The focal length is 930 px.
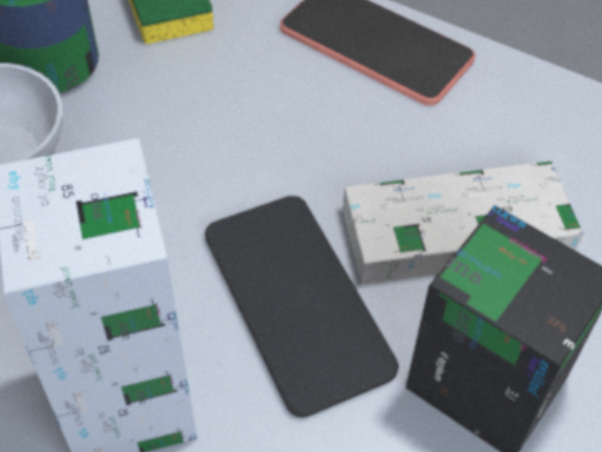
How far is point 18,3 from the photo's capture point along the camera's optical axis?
65.1 cm

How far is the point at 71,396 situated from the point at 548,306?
25.0cm

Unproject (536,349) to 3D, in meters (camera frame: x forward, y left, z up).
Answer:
(0.469, -0.118, -0.062)

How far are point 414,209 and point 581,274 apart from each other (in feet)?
0.533

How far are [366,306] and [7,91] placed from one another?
0.315 m

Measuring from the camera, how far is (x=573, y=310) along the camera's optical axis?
1.584ft

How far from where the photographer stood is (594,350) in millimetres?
604

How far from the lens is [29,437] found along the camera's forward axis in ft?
1.847

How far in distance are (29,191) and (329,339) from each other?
0.237 m

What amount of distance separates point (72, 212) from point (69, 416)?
132 mm

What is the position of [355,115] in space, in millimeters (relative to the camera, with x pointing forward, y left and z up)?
(724, -43, 86)

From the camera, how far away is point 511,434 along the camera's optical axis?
539mm

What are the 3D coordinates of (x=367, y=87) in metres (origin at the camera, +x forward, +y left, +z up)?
(0.742, -0.054, 0.110)

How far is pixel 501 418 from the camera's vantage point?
1.750 ft

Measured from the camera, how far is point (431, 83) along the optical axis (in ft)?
2.411

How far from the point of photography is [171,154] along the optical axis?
2.287ft

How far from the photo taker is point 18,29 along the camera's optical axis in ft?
2.195
